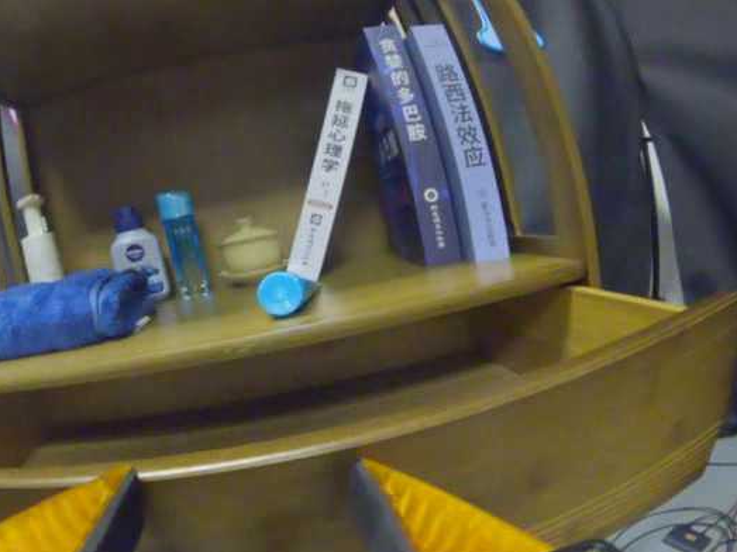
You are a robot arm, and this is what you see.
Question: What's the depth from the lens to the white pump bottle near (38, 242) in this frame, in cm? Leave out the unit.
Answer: 44.6

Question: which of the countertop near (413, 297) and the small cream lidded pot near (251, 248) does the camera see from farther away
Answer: small cream lidded pot

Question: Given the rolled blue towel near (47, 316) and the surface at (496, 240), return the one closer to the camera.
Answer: rolled blue towel near (47, 316)

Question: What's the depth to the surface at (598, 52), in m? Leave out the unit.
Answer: 0.812

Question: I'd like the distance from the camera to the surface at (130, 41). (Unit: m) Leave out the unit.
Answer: 0.439

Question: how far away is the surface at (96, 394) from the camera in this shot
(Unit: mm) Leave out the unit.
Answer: 401

